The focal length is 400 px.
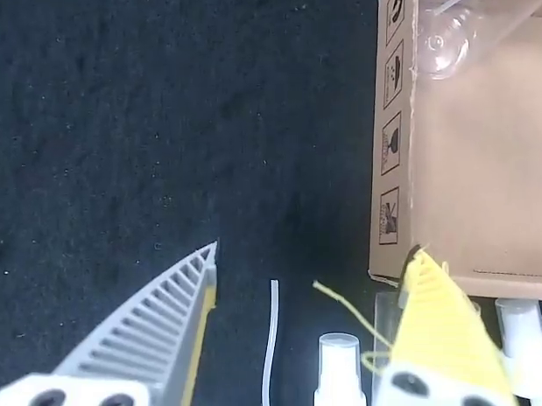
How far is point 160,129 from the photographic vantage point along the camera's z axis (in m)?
0.195

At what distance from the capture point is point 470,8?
0.206m

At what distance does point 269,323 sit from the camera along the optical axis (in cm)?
18.6

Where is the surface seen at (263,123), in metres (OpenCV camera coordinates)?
(-0.004, -0.040, 0.199)

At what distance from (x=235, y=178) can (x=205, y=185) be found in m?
0.015

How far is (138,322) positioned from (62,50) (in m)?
0.165

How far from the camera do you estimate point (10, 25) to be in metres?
0.198

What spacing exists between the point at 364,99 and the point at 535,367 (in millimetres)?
145

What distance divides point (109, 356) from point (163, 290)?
24mm

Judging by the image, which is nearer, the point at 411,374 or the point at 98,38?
the point at 411,374

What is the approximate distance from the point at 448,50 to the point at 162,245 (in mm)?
176

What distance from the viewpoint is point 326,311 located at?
189 mm

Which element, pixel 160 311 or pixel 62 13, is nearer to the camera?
pixel 160 311

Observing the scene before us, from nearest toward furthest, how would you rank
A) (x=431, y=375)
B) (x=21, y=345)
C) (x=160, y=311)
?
(x=431, y=375)
(x=160, y=311)
(x=21, y=345)

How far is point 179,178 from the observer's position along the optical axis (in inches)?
7.59

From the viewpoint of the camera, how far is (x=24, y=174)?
0.189 meters

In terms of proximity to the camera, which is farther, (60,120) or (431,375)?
(60,120)

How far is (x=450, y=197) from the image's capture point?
200 millimetres

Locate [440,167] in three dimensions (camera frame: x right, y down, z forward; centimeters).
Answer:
(8.5, -1.8, 20.2)

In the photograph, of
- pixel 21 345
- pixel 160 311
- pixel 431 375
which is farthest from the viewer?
pixel 21 345

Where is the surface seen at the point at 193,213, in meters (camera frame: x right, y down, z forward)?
(-0.038, 0.005, 0.191)

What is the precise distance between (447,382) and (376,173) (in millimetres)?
123

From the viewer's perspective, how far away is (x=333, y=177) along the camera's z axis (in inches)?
7.77
